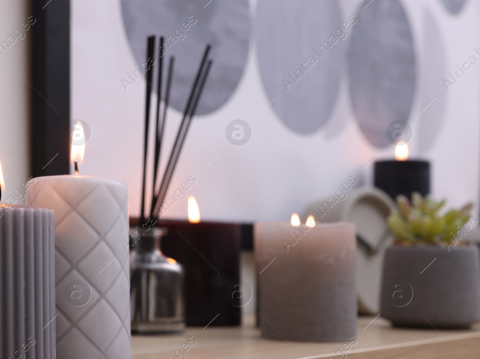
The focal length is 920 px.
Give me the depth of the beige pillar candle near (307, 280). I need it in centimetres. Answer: 76.1 centimetres
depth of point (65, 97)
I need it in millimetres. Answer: 822 millimetres
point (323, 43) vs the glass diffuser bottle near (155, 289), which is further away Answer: Point (323, 43)
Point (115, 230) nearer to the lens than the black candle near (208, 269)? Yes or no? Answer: Yes
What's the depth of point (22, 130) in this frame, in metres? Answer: 0.811 metres
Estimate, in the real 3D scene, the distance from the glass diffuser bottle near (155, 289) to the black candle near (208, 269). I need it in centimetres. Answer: 10.0 centimetres
